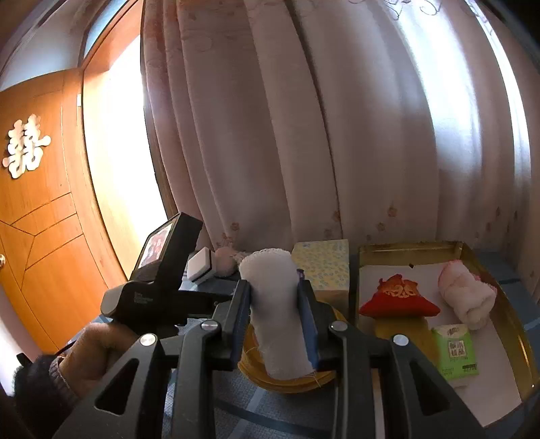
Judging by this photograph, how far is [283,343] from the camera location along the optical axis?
0.343ft

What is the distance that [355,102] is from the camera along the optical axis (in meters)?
0.252

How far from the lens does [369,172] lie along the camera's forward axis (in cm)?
29.7

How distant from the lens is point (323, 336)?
0.073 m

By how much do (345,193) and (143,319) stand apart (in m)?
0.328

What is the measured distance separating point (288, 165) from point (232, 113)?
0.136 m

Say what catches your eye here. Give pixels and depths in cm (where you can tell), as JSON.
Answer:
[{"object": "pink rolled towel", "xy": [467, 294]}, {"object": "upright white gauze roll", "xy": [273, 304], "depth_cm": 11.2}, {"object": "gold tray", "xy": [513, 324]}, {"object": "red pouch", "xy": [398, 301], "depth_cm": 16.2}, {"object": "green tissue pack", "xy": [456, 351]}, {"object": "round gold tin", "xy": [287, 382]}]

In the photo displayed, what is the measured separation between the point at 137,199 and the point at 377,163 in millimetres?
1228

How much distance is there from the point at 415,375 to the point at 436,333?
149 millimetres

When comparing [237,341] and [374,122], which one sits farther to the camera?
[374,122]

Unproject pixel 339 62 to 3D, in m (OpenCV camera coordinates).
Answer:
(0.104, -0.258, 0.227)

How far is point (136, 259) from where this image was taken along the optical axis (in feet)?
3.849

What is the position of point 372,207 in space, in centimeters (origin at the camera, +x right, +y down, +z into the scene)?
(17.3, -4.2, 32.4)

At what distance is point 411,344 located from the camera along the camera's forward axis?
5.9 cm

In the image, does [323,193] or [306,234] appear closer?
[323,193]

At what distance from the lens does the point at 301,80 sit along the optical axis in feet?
0.848

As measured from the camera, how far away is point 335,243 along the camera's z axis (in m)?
0.313

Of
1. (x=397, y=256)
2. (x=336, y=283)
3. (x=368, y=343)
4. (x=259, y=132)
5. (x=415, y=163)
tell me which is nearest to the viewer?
(x=368, y=343)
